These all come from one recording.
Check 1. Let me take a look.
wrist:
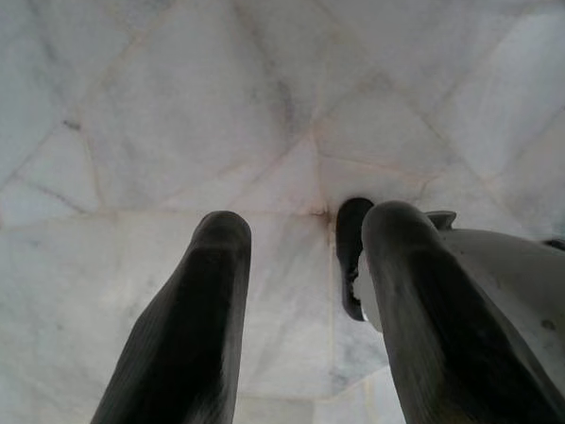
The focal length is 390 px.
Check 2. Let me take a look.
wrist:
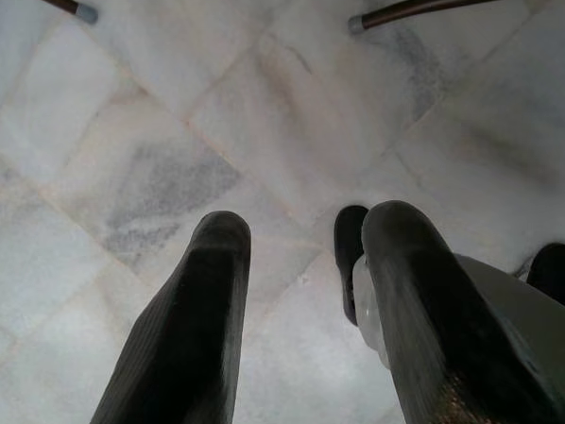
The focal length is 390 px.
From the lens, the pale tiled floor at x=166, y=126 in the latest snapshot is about 64.3 centimetres away.
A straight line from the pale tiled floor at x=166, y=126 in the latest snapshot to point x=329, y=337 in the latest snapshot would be 44.7 centimetres long.
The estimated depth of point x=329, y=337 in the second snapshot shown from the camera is 64.6 centimetres.
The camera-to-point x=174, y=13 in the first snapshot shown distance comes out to 61.9 centimetres.
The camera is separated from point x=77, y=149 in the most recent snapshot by 65.4 centimetres.
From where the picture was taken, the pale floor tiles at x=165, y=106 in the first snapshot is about 63.6 centimetres away.
